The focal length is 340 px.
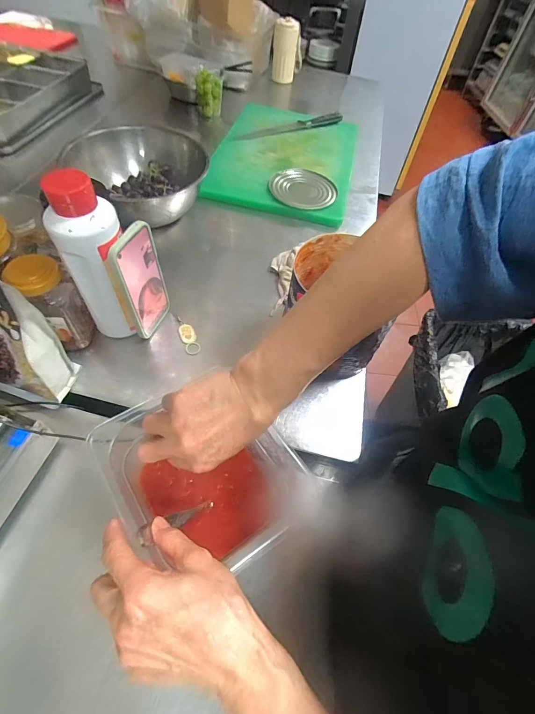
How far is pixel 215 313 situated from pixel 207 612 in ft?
1.482

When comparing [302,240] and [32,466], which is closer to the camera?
[32,466]

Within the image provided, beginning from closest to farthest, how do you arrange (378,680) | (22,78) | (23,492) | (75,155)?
(378,680), (23,492), (75,155), (22,78)

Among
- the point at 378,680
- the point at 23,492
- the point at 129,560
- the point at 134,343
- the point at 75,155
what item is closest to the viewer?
the point at 129,560

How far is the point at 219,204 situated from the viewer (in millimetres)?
745

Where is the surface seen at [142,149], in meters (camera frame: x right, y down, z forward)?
(-0.258, -0.427, 0.710)

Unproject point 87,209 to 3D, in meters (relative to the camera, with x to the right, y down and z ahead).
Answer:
(-0.197, -0.161, 0.377)

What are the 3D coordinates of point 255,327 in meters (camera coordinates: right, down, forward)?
(-0.020, -0.049, 0.574)

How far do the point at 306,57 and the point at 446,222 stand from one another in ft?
6.827

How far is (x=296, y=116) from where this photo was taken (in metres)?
0.960

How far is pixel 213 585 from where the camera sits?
227mm

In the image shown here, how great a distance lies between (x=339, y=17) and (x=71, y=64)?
6.105ft

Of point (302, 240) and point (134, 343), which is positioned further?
point (302, 240)

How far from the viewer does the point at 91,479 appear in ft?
1.381

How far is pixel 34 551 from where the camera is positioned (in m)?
0.377

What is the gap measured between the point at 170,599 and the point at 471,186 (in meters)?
0.324

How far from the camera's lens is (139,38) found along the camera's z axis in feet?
3.312

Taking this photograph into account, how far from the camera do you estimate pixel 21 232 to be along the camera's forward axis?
1.661 ft

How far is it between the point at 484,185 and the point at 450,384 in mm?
957

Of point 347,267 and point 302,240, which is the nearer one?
point 347,267

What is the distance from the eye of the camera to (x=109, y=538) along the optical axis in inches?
10.27

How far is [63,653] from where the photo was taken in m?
0.337

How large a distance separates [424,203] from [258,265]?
447 millimetres
